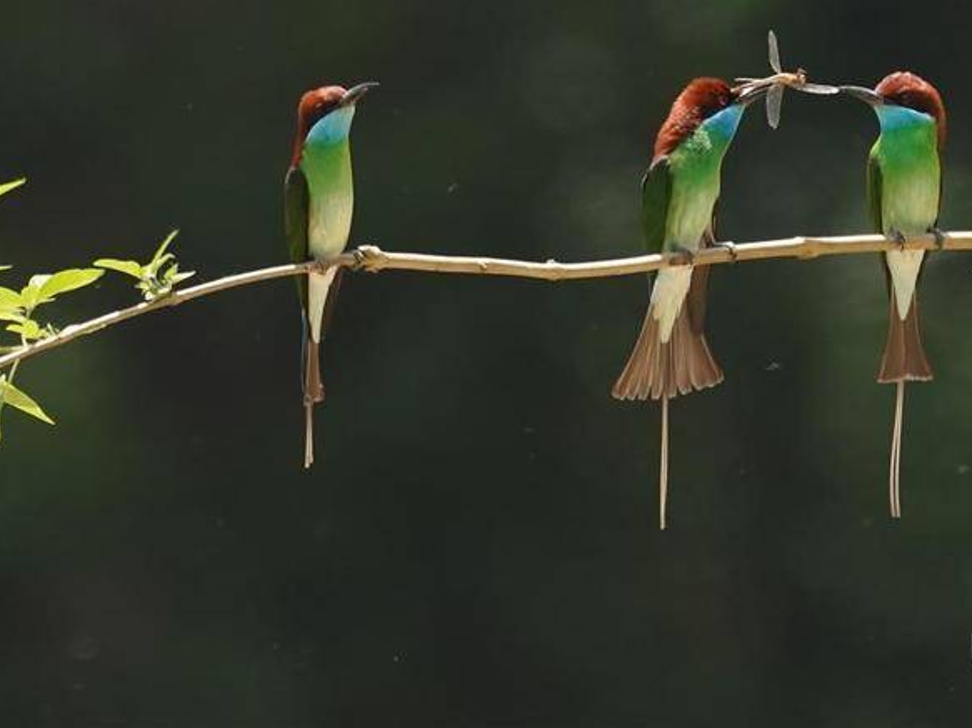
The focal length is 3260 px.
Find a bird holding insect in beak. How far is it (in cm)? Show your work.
Pixel: (687, 230)
Edges: (661, 527), (771, 37)
Span in pixels = √((771 − 661)² + (527 − 37)²) = 502 px
True span ≈ 30.5 cm
Depth = focal length × true span / span in pixels = 3260 × 30.5 / 502 = 198.1 cm
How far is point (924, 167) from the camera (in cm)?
205.9
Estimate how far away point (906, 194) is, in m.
2.067
